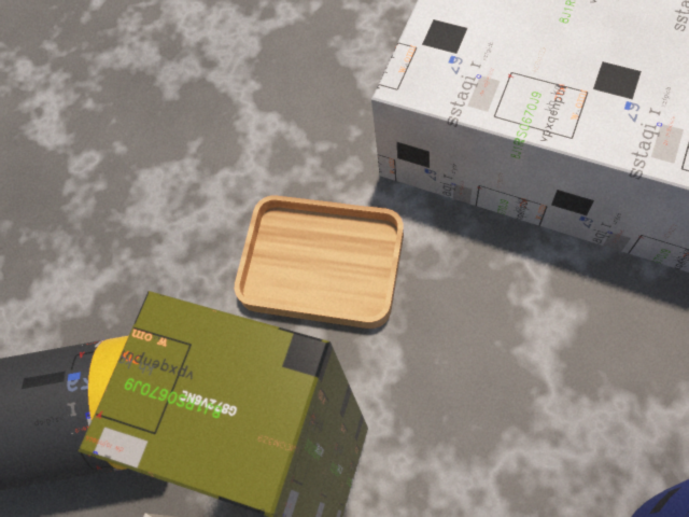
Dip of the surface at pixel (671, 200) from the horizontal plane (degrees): 90
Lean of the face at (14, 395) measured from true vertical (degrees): 84
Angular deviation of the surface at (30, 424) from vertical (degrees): 70
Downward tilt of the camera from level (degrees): 67
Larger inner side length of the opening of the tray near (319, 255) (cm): 7
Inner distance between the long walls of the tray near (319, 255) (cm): 5
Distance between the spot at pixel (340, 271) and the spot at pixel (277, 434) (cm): 17
